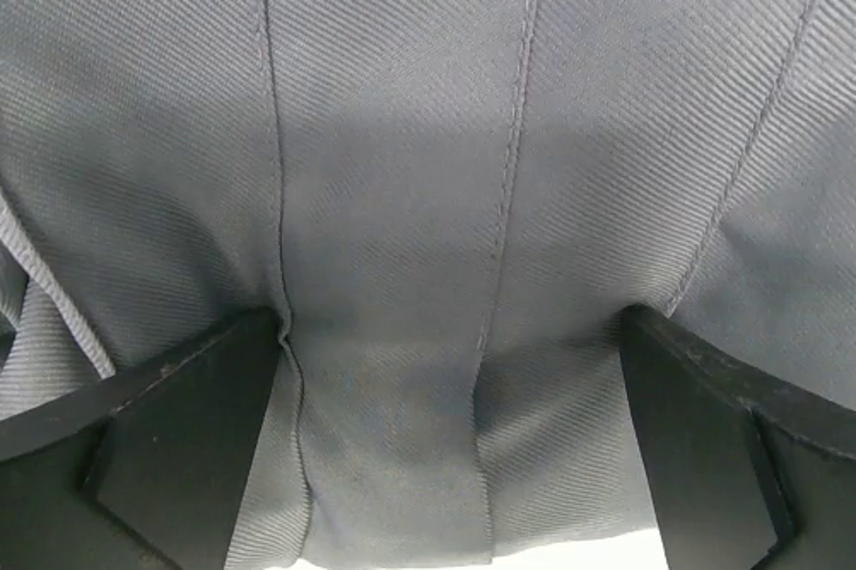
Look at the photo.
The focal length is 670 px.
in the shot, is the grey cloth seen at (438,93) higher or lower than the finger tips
Higher

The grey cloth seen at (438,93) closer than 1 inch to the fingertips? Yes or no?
No

